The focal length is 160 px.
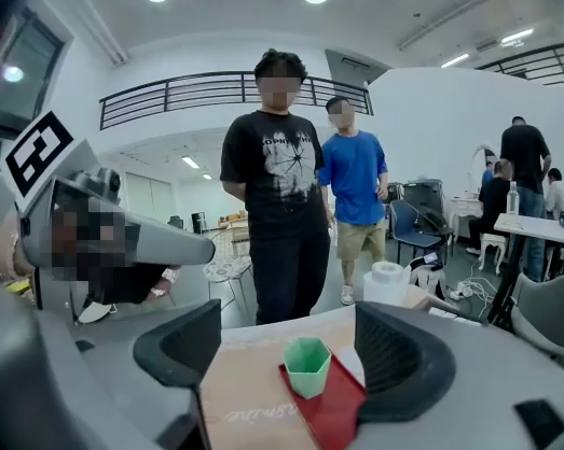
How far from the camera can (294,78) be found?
0.512m

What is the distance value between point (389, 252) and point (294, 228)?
2.158m

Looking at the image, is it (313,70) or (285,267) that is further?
(313,70)

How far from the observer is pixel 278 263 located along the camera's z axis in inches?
24.41

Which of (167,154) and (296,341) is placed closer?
(296,341)

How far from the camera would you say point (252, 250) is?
2.129 feet

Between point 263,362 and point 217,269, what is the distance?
103.6 centimetres

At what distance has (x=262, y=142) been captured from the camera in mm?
579

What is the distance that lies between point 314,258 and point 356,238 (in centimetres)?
67.2

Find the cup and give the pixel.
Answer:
(307, 365)

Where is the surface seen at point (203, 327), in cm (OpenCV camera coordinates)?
(-3.8, 5.0, 6.8)

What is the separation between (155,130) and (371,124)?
167.73 inches

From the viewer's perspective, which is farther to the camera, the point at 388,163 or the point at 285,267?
the point at 388,163

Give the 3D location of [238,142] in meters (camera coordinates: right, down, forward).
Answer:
(-0.170, -0.322, 0.584)

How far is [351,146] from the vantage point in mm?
1055

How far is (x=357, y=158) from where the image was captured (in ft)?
3.472

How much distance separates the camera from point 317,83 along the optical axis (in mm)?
2737

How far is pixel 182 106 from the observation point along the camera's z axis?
2.241 m
